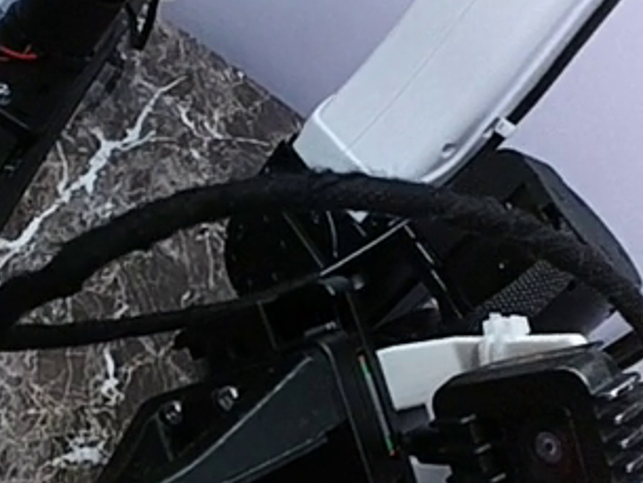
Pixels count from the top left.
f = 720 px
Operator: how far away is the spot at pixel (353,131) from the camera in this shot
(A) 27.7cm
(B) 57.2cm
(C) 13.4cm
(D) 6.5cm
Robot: (A)
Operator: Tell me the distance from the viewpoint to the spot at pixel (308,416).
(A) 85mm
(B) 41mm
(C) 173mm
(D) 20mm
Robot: (C)
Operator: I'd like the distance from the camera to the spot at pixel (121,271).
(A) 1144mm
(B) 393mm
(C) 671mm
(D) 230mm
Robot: (B)
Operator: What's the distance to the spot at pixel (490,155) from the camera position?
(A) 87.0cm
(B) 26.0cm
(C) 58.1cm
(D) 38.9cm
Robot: (B)
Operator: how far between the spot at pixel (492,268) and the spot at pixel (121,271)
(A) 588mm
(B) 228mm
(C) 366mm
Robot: (B)
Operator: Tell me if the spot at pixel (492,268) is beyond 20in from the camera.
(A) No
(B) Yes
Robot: (A)
